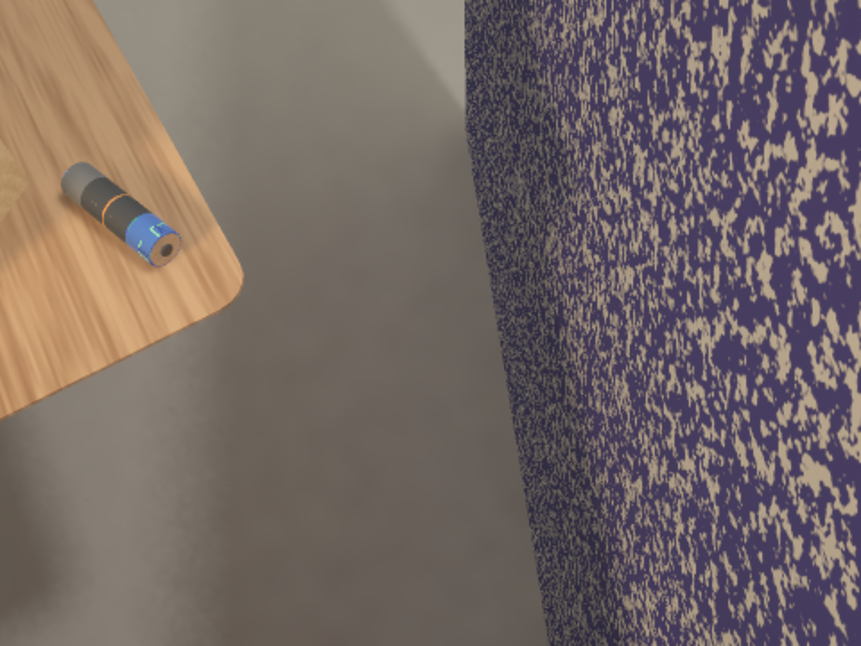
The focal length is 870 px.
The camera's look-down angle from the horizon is 60°.
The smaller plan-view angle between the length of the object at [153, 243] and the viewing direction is 45°.
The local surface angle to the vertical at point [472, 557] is 90°.
